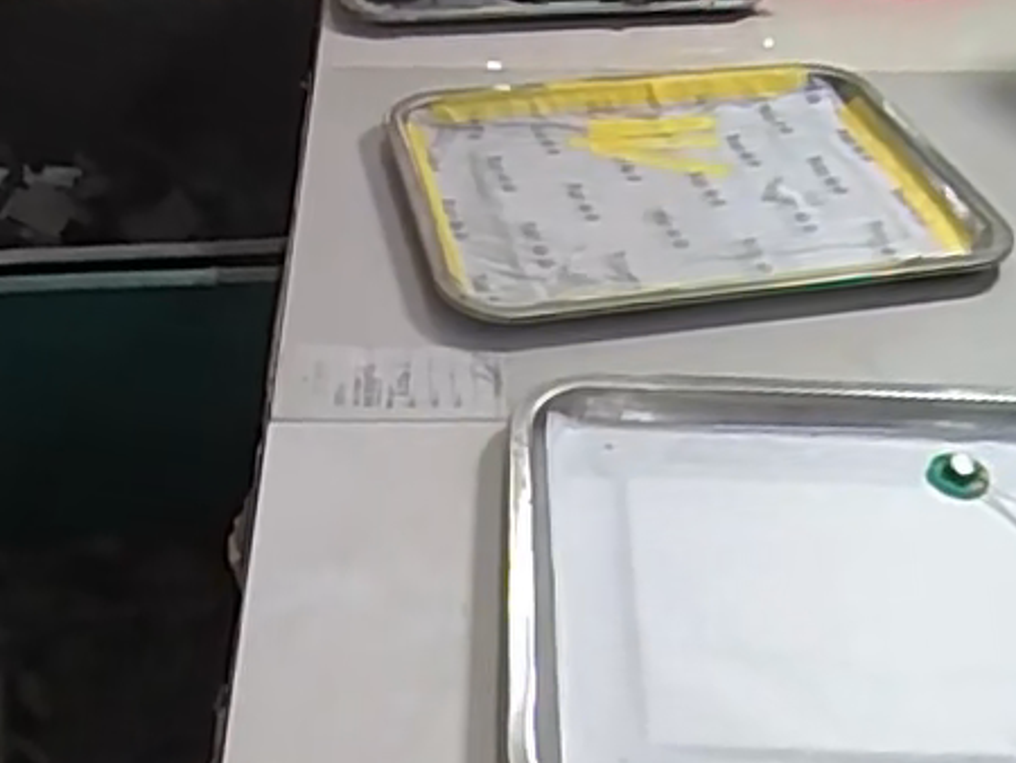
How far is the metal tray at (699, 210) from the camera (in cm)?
82.0
